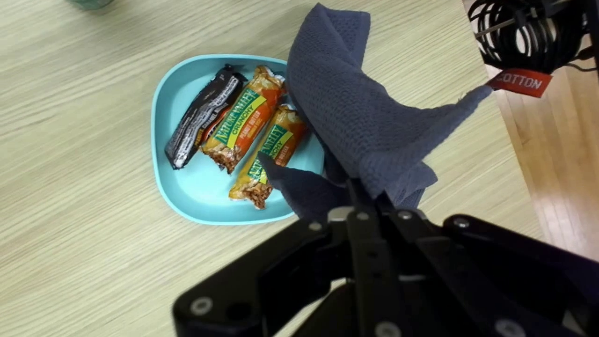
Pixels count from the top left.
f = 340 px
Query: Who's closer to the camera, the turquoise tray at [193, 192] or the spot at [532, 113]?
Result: The turquoise tray at [193, 192].
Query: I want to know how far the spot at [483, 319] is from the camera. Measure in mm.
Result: 72 mm.
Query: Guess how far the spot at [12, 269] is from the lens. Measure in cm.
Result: 36.8 cm.
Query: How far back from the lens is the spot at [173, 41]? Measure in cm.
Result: 37.0 cm.
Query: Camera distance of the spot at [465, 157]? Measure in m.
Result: 0.481 m.
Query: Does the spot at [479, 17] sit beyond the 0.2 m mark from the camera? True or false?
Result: True.
